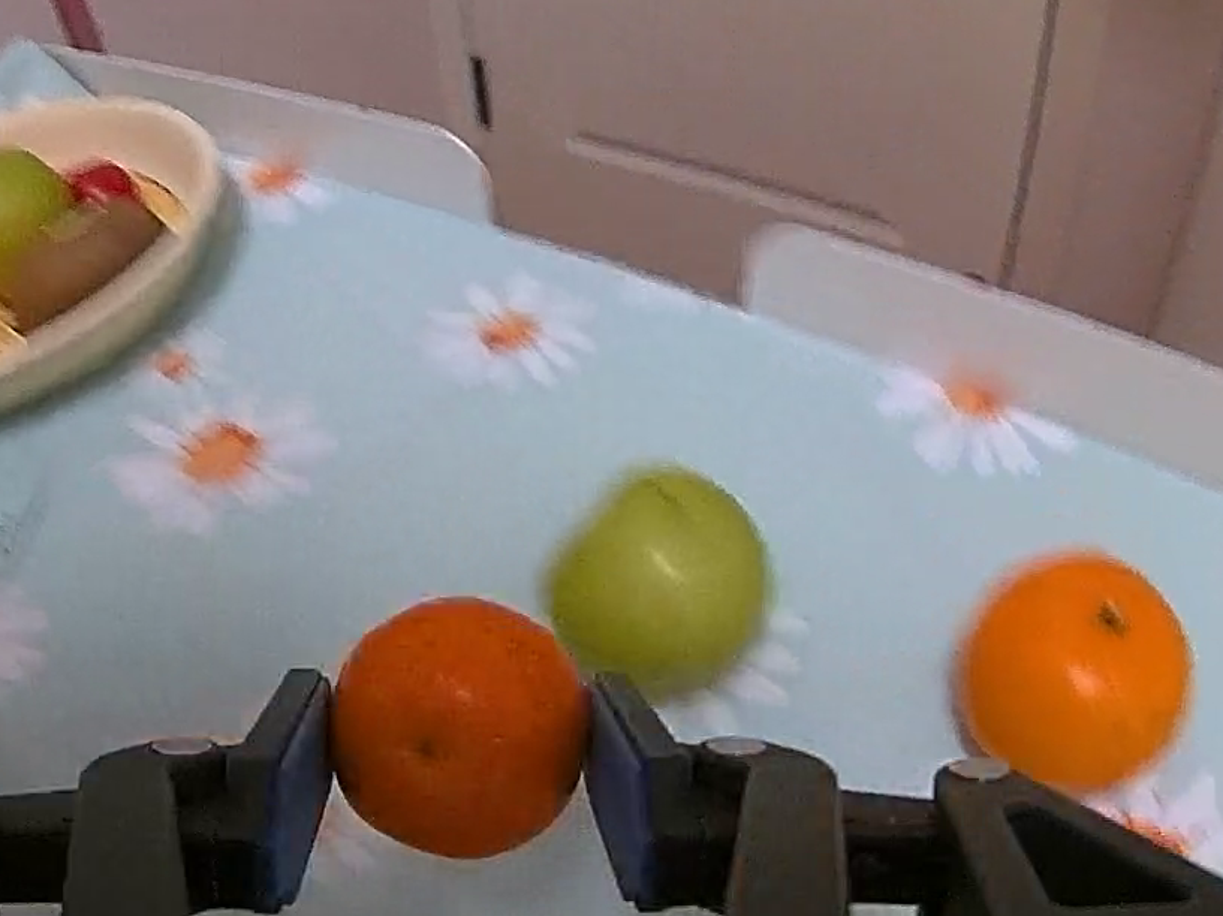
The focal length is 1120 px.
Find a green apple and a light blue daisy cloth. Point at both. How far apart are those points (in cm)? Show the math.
Green apple: at (662, 582), depth ~ 24.0 cm
Light blue daisy cloth: at (379, 407), depth ~ 35.5 cm
Gap in the image plane ~ 8.0 cm
Depth gap = 35.5 - 24.0 = 11.5 cm
Distance = sqrt(gap in the image plane**2 + depth gap**2) = sqrt(8.0**2 + 11.5**2) = 14.0 cm
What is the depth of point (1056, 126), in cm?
105.6
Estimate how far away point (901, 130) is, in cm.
118.9
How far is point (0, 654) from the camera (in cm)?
30.0
